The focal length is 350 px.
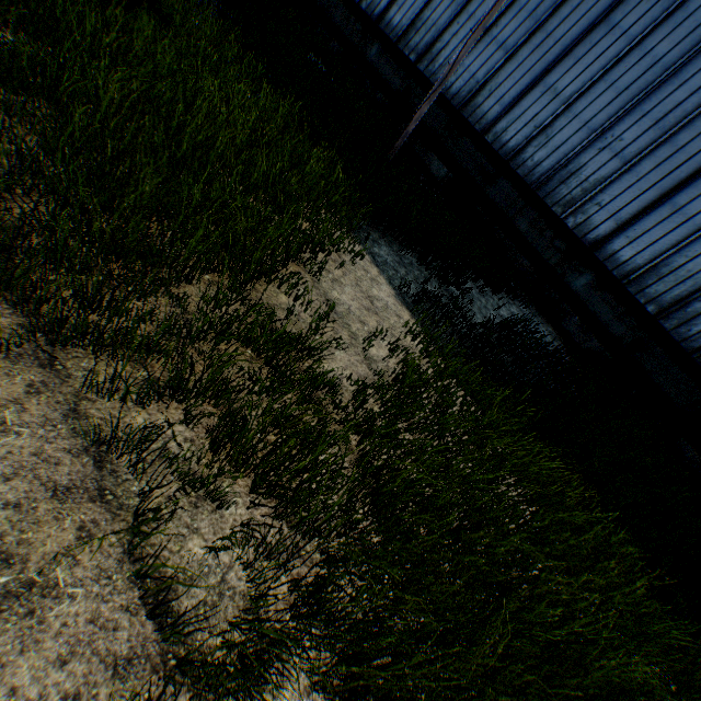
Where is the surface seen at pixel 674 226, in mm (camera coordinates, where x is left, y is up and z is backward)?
(-9783, 3757, -10594)

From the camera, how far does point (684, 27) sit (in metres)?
10.3

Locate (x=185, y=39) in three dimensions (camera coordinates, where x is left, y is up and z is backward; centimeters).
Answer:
(299, 564, -637)

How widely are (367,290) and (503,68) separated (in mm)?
12652

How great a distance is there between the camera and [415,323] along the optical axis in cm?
556

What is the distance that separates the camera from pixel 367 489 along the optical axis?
336 cm

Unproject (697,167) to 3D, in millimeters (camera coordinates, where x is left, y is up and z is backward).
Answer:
(-10192, 5394, -10305)

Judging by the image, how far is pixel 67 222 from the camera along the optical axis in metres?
2.83

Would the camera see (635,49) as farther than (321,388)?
Yes

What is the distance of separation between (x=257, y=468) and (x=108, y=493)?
3.13ft

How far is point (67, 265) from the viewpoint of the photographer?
116 inches

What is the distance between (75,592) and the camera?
1.90 meters

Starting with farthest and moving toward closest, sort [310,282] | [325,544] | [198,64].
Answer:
[198,64] > [310,282] > [325,544]

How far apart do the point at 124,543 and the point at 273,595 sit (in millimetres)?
964

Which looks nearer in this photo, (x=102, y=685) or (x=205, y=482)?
(x=102, y=685)

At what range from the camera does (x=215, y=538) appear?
2.43 metres

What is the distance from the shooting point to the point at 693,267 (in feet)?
34.2

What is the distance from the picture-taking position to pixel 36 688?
165 centimetres

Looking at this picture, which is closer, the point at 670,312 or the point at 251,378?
the point at 251,378

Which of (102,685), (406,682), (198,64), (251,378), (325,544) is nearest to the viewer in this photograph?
(102,685)

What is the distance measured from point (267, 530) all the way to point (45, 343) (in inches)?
81.4

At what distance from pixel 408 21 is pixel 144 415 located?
60.8 feet

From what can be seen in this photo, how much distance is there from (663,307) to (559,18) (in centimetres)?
1024
